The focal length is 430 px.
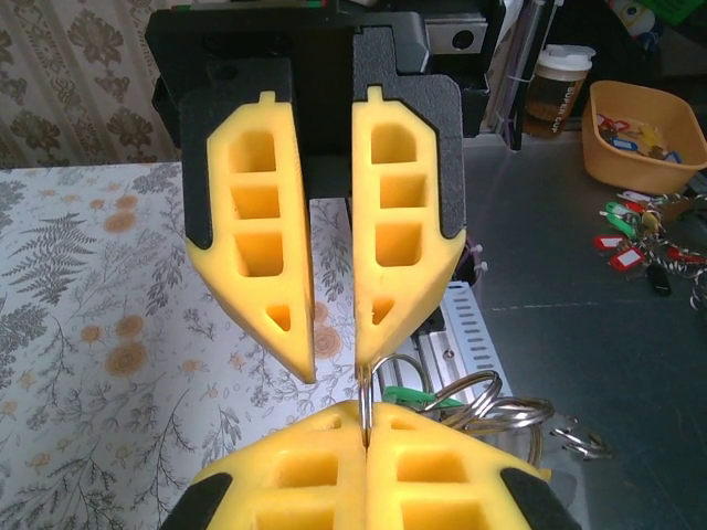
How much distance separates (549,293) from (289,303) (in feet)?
1.630

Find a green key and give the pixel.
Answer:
(414, 393)

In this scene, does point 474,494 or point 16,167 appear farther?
point 16,167

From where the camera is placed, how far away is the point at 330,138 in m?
0.139

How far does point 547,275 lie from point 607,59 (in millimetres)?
691

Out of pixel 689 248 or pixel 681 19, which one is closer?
pixel 689 248

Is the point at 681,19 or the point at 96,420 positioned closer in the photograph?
the point at 96,420

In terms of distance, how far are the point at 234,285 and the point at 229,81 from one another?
0.051 metres

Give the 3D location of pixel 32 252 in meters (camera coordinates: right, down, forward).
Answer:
(-0.405, -0.017, 0.531)

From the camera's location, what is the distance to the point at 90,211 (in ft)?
1.917

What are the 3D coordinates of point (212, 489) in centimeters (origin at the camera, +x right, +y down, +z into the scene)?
(-2.0, 3.2, 6.0)

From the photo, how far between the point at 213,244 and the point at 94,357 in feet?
1.414

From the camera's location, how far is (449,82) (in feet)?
0.340

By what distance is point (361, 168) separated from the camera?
9.9cm

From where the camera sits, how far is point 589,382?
44.6 centimetres

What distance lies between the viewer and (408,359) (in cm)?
45.0

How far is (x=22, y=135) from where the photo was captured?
2.200ft

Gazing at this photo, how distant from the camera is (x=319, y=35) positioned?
4.23 inches
